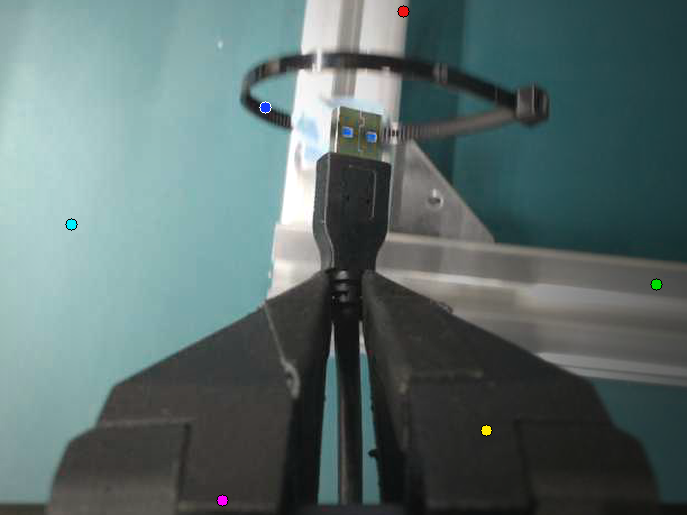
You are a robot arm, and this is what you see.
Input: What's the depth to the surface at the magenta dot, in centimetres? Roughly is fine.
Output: about 5 cm
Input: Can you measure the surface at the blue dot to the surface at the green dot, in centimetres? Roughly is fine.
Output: about 11 cm
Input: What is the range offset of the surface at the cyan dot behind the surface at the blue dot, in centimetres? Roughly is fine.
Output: about 4 cm
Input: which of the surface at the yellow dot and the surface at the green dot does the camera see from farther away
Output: the surface at the green dot
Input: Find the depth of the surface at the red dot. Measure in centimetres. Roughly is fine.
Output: about 21 cm
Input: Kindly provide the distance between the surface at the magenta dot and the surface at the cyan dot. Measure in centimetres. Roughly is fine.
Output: about 19 cm
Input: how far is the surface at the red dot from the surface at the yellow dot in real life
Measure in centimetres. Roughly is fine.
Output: about 17 cm
